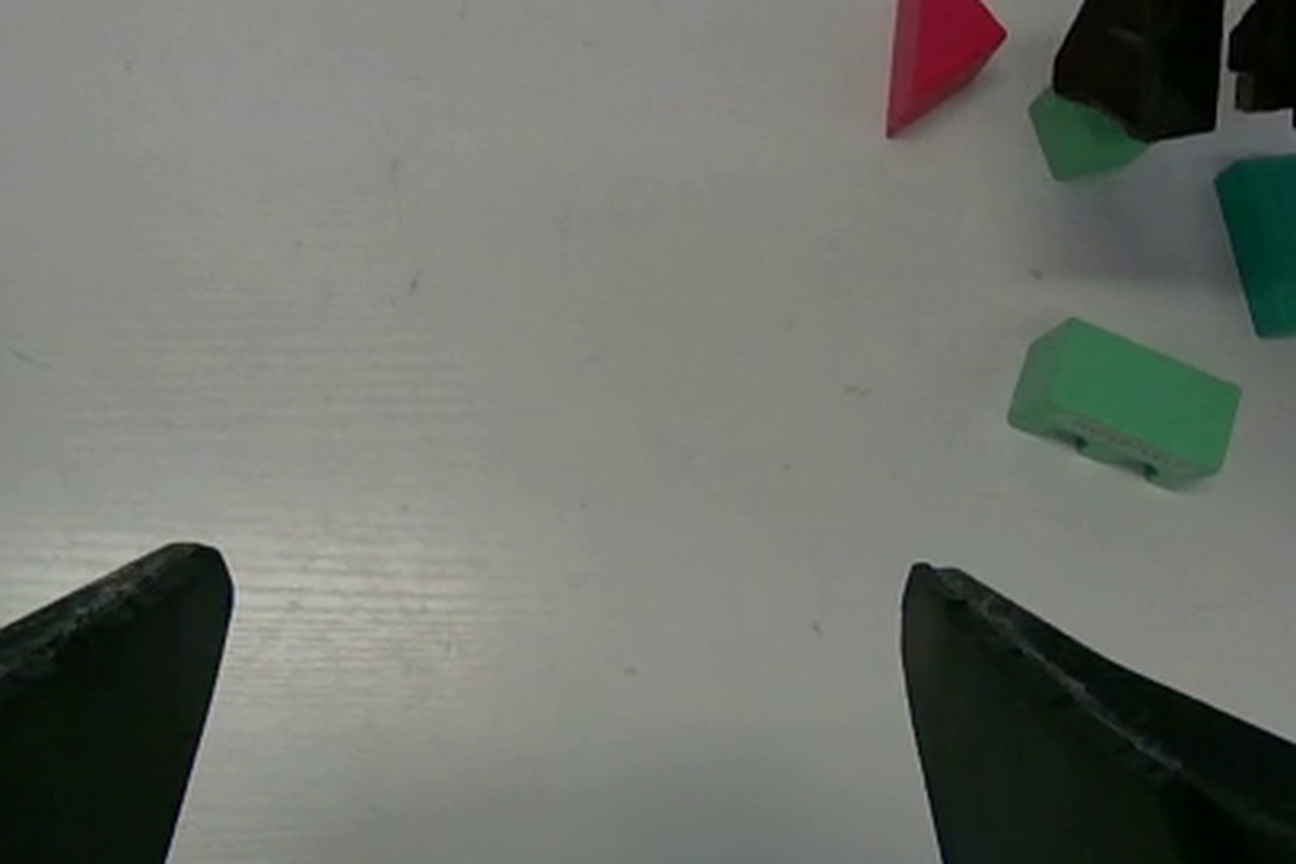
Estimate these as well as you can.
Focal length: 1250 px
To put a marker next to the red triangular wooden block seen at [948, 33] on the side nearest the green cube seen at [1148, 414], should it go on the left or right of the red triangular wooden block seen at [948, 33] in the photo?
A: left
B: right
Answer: B: right
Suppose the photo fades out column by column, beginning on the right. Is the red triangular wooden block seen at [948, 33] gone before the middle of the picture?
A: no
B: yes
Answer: B: yes
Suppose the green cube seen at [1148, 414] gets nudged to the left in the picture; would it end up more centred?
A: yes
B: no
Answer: A: yes
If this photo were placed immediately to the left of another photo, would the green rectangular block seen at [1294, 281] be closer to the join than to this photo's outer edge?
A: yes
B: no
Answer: A: yes
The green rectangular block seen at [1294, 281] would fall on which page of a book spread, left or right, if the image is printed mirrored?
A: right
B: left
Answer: B: left
